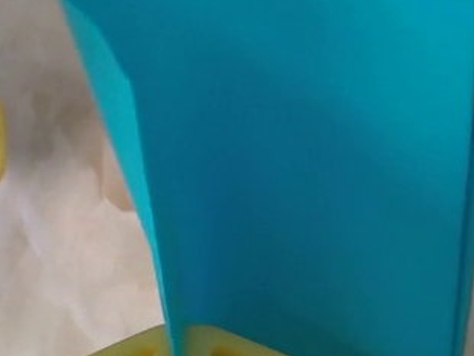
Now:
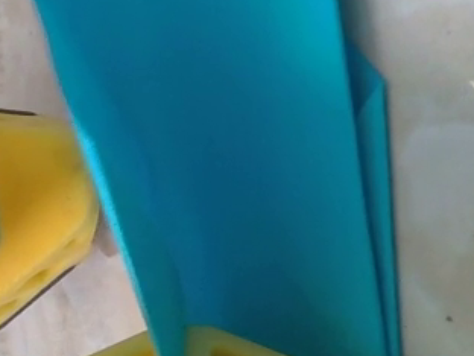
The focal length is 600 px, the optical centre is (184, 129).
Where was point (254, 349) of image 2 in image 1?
on the gripper
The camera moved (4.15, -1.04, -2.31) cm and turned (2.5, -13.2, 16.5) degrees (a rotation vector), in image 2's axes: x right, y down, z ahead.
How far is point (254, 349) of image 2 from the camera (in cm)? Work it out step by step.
In image 1: it moves with the camera, so can't triangulate
Depth by eye ≈ 8.0 cm
